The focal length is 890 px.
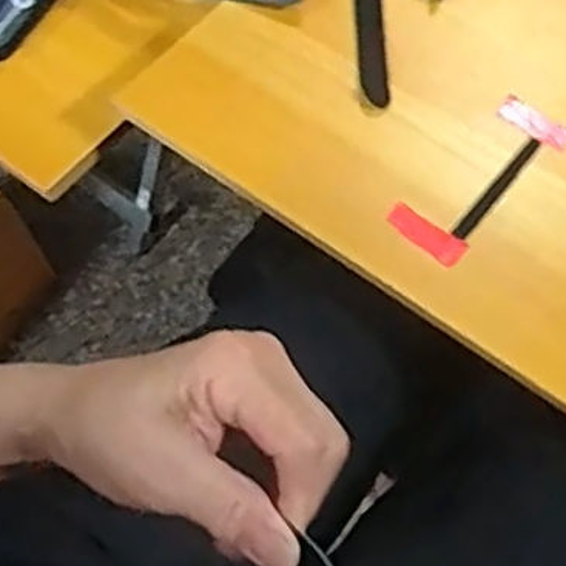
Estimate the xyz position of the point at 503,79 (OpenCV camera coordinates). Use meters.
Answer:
(0.139, -0.128, 0.538)

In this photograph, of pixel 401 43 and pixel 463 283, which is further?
pixel 401 43

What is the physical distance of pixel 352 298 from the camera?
1.719 ft

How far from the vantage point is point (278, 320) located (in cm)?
53.8

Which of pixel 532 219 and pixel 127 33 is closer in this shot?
pixel 532 219

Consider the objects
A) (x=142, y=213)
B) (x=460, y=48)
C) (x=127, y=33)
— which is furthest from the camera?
(x=142, y=213)

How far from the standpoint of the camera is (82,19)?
2.110 feet

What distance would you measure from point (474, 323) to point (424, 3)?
22.6cm

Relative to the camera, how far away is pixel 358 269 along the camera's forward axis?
1.645 feet

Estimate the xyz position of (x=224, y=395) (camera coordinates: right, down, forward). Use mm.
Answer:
(-20, 40, 333)

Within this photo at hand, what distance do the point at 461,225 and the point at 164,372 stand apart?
0.220m

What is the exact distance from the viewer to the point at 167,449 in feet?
1.115

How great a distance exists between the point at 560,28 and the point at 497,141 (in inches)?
4.03

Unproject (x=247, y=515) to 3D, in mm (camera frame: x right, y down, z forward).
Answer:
(-11, 81, 332)

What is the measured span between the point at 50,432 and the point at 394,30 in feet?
1.095

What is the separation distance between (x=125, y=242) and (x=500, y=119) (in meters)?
0.693

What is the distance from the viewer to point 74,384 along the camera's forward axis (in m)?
0.359

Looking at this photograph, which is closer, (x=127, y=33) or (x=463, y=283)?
(x=463, y=283)

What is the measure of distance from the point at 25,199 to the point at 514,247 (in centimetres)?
86.9

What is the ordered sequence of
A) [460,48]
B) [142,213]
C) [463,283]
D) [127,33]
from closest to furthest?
[463,283] < [460,48] < [127,33] < [142,213]

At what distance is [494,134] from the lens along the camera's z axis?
0.522m

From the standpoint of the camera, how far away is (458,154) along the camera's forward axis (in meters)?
0.517

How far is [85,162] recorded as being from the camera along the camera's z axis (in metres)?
0.601
